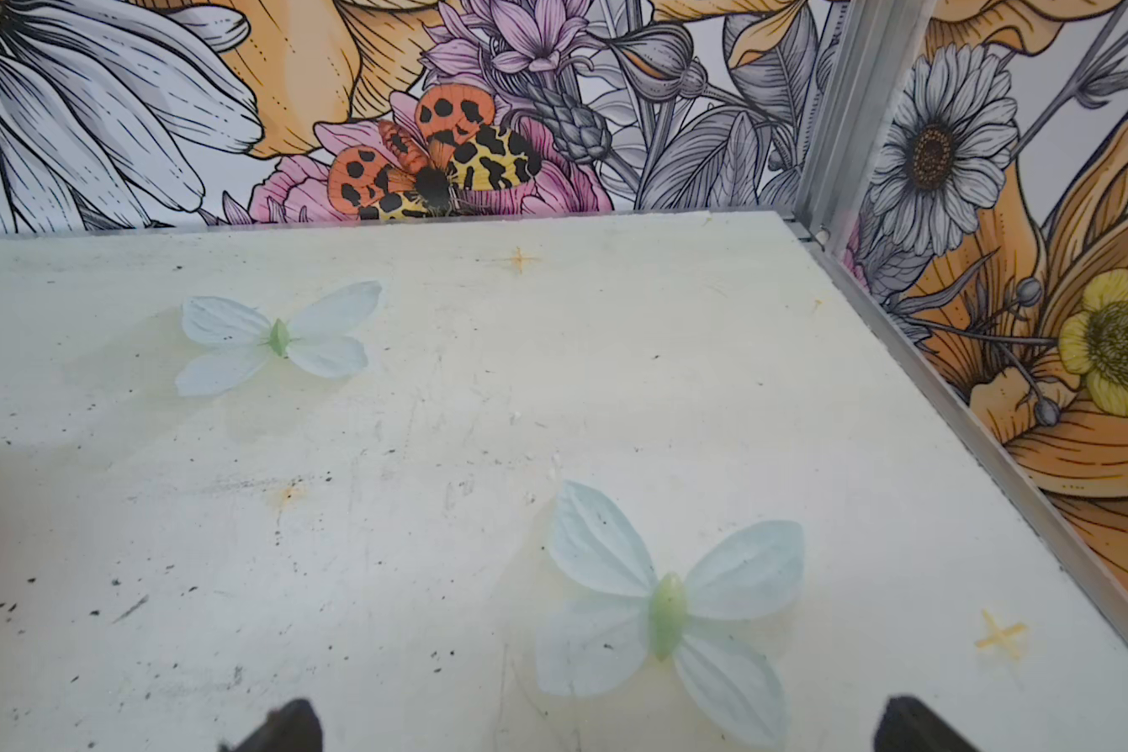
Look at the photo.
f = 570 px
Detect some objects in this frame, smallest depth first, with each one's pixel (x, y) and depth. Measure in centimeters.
- pale green butterfly: [595, 643]; 19.8 cm
- pale green butterfly: [316, 341]; 29.8 cm

